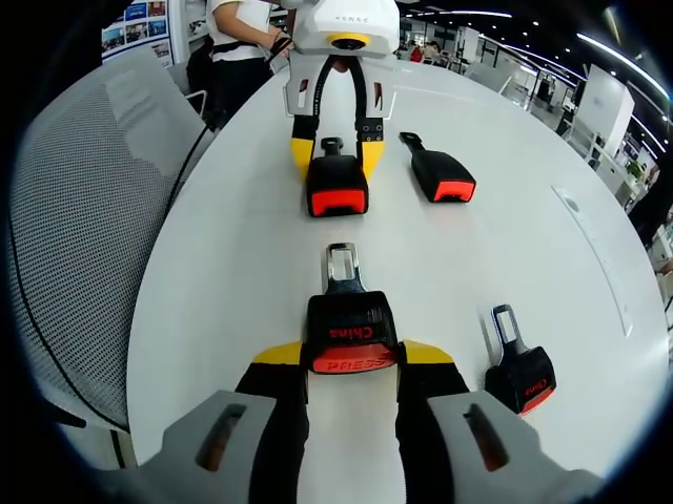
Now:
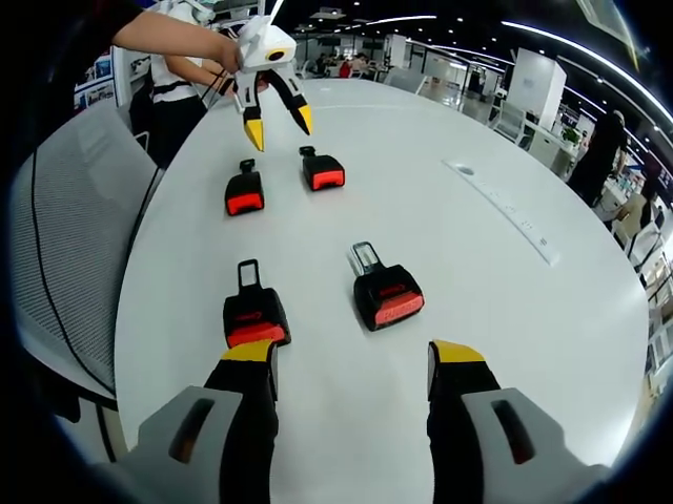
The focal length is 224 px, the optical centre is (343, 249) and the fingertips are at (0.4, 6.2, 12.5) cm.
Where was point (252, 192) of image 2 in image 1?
[351, 189]
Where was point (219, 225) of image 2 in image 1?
[295, 224]
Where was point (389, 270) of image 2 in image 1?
[532, 354]
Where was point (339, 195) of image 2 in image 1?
[463, 214]
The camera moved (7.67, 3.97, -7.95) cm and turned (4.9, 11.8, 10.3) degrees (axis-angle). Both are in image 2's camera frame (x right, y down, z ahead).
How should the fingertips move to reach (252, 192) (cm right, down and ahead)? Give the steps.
Same point in image 1: (351, 189)
Lens distortion: too large to triangulate
Depth ≈ 25.3 cm
Right of the camera ≈ -11.1 cm
Down from the camera ≈ -7.0 cm
From the fingertips = (right, down, depth) − fingertips = (-11.1, -7.0, 25.3) − (0.4, 6.2, 12.5) = (-11.5, -13.2, 12.8) cm
Is that point where the fingertips would close? no
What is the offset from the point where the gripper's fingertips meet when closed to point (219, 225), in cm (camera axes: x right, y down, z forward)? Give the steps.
Same point in image 1: (295, 224)
Lens distortion: too large to triangulate
Depth ≈ 25.2 cm
Right of the camera ≈ -15.8 cm
Down from the camera ≈ -3.0 cm
From the fingertips = (right, down, depth) − fingertips = (-15.8, -3.0, 25.2) − (0.4, 6.2, 12.5) = (-16.2, -9.2, 12.7) cm
Is that point where the fingertips would close? no
